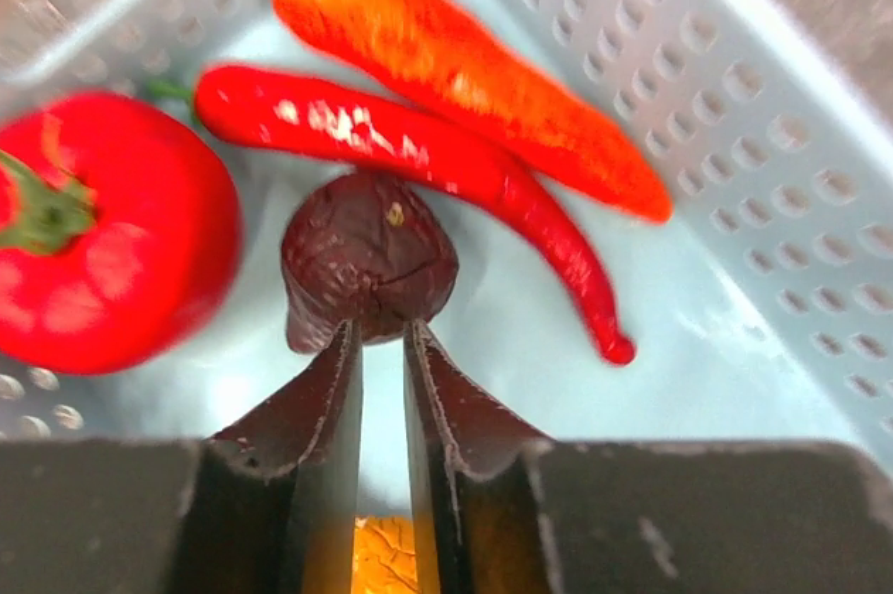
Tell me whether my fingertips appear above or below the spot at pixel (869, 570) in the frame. Above.
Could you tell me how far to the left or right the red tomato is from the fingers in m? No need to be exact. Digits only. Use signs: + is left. 0.07
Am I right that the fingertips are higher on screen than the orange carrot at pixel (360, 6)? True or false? False.
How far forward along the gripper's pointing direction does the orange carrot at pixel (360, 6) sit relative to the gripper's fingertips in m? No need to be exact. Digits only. 0.08
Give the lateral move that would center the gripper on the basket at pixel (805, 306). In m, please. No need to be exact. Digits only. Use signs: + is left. -0.12
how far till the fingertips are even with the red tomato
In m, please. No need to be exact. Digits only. 0.02
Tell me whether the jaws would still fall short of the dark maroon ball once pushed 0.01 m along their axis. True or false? True.
